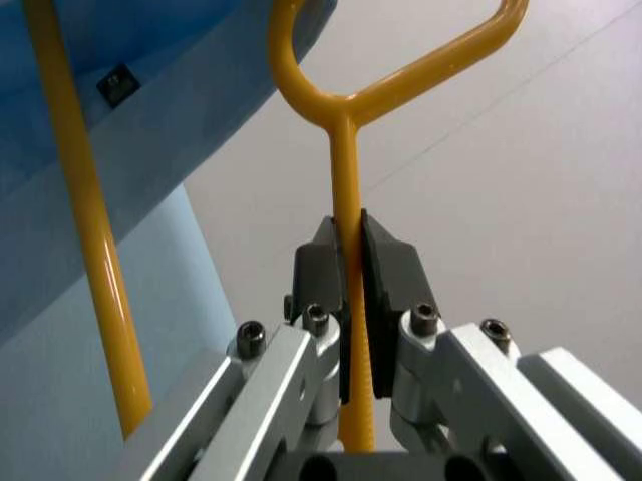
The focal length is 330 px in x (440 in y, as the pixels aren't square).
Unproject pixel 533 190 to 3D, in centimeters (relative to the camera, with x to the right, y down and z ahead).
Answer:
(44.1, -7.8, 66.7)

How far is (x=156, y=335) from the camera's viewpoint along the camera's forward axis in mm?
486

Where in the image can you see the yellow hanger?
(347,230)

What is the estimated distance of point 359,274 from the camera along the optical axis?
126mm

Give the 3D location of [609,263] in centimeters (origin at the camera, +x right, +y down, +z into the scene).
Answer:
(56.5, 3.2, 62.8)

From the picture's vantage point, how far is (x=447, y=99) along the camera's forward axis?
27.66 inches

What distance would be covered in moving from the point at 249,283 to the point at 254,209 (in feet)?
0.368

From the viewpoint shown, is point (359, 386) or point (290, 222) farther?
point (290, 222)

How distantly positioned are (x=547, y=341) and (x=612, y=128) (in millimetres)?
371

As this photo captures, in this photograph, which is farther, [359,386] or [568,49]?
[568,49]

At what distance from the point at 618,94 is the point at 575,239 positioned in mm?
270

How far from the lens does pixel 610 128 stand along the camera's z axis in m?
0.676

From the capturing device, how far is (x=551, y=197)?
663 mm

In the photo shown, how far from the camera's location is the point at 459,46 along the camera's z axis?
138mm

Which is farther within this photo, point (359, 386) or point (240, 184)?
point (240, 184)

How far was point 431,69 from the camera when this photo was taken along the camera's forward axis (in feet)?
0.450

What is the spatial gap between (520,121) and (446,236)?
0.257 metres

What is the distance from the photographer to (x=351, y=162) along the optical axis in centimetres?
13.0
